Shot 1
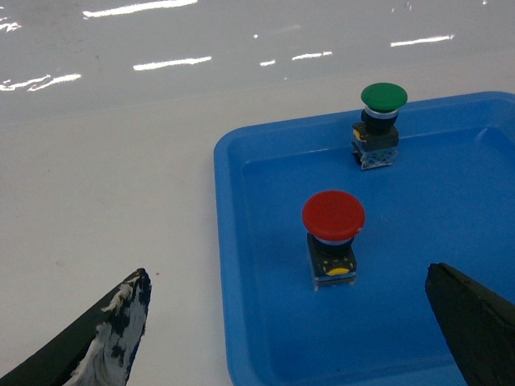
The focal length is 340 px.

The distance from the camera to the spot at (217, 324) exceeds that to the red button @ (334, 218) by 3.9 cm.
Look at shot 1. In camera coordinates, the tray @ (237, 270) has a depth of 23.5 cm.
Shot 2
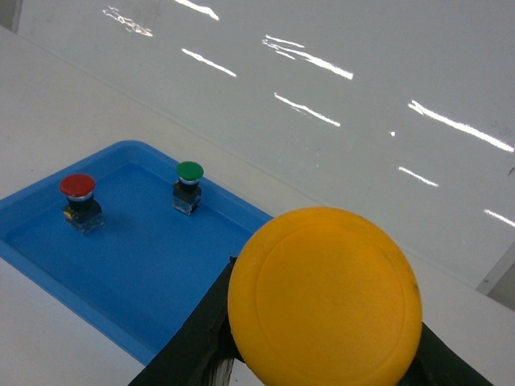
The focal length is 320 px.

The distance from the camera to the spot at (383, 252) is 6.9 cm.
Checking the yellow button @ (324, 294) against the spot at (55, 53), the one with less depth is the yellow button @ (324, 294).
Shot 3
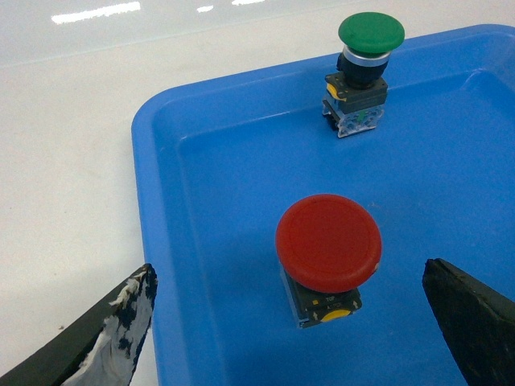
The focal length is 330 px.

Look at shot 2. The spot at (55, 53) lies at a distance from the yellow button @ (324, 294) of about 91.4 cm.
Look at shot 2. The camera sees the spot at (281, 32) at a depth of 56.3 cm.
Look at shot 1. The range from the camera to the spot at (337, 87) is 45.8 cm.
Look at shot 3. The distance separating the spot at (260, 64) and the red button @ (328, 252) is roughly 23.9 cm.
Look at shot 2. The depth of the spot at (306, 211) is 7.5 cm.
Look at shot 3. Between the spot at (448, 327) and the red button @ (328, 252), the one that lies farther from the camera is the red button @ (328, 252).
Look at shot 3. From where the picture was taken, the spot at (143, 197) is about 18.3 cm away.
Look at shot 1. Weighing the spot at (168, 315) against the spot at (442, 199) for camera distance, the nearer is the spot at (168, 315).
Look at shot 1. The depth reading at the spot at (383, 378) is 17.9 cm.
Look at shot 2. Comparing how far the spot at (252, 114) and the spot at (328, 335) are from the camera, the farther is the spot at (252, 114).
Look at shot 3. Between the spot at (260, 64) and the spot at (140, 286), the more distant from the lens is the spot at (260, 64).
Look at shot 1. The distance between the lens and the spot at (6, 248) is 31.4 cm.
